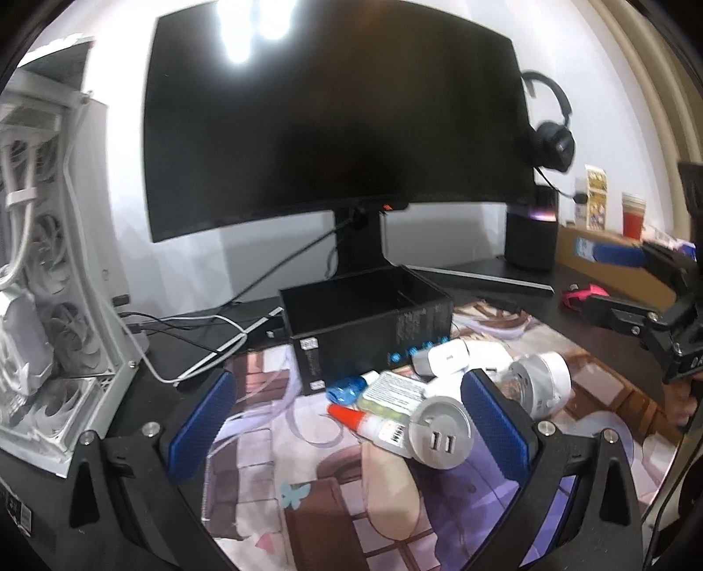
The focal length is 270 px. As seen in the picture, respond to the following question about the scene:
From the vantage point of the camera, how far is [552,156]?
1.068ft

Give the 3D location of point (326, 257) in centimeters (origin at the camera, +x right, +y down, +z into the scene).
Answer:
(-5.9, -8.8, 67.7)

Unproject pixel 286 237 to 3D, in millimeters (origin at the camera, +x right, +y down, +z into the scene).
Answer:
(-154, -132, 637)

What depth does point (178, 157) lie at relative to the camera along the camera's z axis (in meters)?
0.242

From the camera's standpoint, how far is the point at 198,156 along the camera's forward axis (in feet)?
0.820

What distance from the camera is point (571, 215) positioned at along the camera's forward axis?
1.748ft

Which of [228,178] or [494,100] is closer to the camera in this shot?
[228,178]

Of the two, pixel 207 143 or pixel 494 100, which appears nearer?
pixel 207 143

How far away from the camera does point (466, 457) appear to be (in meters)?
0.167

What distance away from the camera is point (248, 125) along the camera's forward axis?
25.4 centimetres

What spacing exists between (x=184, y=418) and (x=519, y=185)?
1.685 ft

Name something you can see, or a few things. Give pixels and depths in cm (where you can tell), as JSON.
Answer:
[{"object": "open black box", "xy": [367, 320], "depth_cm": 24.7}, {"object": "illustrated desk mat", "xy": [333, 491], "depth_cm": 15.7}, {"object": "red-capped glue bottle", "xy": [369, 424], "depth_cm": 19.9}, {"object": "white PC case", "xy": [48, 281]}, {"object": "white charger", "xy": [444, 358], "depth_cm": 23.7}, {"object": "cardboard box", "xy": [622, 280]}]

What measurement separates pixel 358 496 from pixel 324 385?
0.402 ft

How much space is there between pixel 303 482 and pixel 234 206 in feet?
0.947

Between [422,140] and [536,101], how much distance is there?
2.293ft

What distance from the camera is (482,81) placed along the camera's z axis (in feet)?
0.961

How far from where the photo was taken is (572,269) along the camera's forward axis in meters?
0.509

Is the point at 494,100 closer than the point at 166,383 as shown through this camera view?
No
